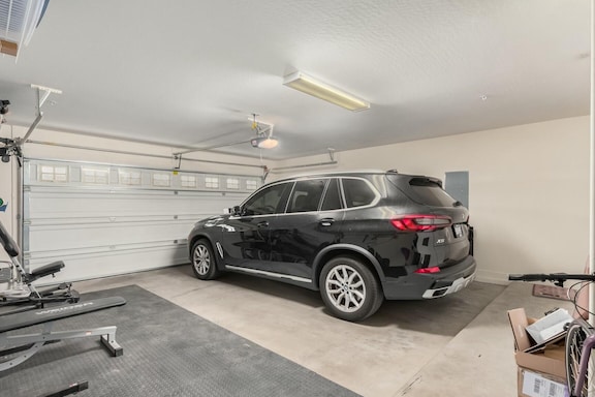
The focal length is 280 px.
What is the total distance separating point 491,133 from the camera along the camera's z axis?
482 cm

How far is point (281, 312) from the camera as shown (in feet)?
11.2

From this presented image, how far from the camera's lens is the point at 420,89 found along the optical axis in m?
3.15

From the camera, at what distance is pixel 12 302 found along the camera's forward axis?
3485mm

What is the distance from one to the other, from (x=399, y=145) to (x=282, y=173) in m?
3.73

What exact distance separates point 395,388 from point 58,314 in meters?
2.71

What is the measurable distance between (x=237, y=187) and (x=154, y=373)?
18.7 ft

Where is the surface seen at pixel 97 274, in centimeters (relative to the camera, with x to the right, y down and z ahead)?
(-376, 143, 520)

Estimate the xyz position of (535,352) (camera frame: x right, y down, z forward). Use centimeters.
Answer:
(154, 99, 178)

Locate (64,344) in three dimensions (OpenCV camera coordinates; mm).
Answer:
(-2250, 1413, 2653)

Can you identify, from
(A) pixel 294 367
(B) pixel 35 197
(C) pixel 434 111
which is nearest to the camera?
(A) pixel 294 367

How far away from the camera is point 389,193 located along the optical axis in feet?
9.89

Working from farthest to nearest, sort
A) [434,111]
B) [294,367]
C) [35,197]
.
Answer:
[35,197] > [434,111] > [294,367]

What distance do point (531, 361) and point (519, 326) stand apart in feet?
1.01

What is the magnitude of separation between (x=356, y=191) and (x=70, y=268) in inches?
205

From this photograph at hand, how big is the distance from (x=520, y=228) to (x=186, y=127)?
5783 millimetres

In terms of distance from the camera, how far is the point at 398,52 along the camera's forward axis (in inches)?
92.9

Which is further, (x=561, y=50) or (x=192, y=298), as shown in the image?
(x=192, y=298)

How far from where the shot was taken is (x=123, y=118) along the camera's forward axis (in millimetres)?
4244

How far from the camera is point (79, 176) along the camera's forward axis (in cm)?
506

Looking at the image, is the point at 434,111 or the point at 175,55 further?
the point at 434,111

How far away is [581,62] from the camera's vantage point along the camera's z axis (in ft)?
8.14
